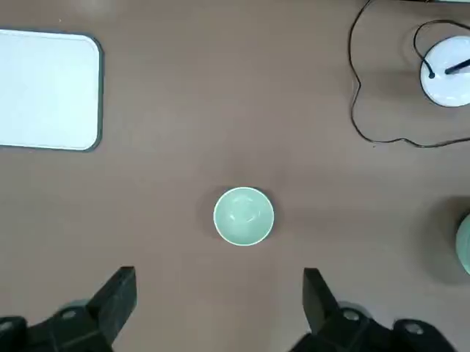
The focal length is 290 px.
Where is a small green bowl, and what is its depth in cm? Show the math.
Pixel: (244, 215)
Opposite edges: (213, 216), (274, 216)
Size in the image = 274 − 213 = 61 px
True size ≈ 12.8 cm
Depth = focal length × true size ÷ size in the image = 290 × 12.8 ÷ 61 = 60.9 cm
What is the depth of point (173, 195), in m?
0.62
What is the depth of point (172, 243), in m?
0.64
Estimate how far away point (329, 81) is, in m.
0.59
